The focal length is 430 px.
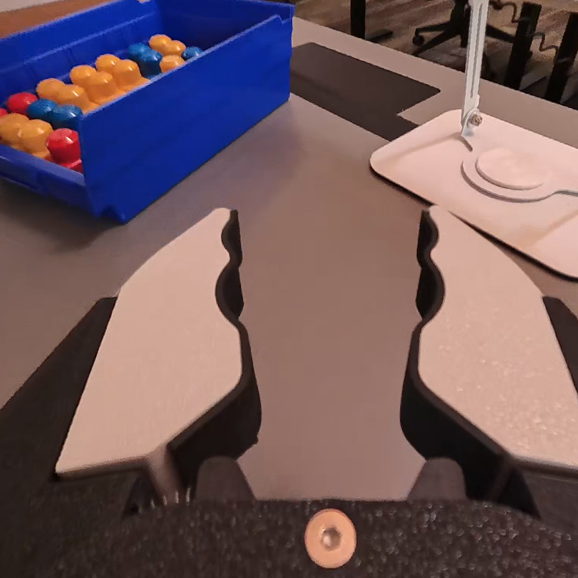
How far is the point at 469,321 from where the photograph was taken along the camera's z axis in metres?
0.083

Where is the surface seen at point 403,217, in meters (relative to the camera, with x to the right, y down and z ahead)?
(0.098, -0.062, 0.344)

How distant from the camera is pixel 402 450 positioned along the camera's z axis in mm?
228

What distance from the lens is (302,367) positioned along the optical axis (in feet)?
0.872

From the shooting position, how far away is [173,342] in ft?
0.276

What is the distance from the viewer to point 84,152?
0.990ft

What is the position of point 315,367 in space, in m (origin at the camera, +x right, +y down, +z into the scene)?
(0.018, 0.045, 0.265)

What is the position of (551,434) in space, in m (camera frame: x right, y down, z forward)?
(0.040, 0.022, 0.064)

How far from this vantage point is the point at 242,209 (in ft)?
1.215

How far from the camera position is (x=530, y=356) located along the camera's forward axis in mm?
75

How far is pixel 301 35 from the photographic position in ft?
2.128

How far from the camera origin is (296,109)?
0.482 meters
